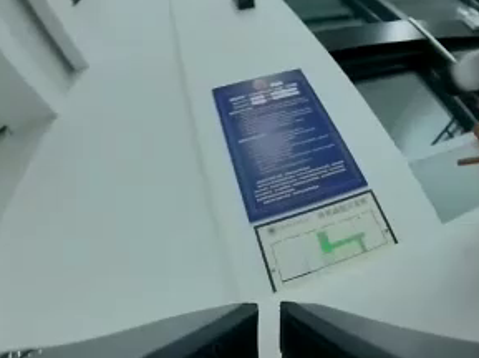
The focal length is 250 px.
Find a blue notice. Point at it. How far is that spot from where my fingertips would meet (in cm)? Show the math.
Where the fingertips would meet: pixel (288, 296), depth: about 11.0 cm
Blue notice: pixel (292, 159), depth: about 63.3 cm
Forward = object depth - fingertip depth = 63.3 - 11.0 = 52.3 cm
Right of the fingertips: about 4.7 cm
Down from the fingertips: about -10.6 cm
Total distance = sqrt(forward^2 + right^2 + down^2) = sqrt(52.3^2 + 4.7^2 + (-10.6)^2) = 53.6 cm
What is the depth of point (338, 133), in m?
0.671
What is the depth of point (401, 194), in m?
0.587
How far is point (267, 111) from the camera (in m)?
0.709
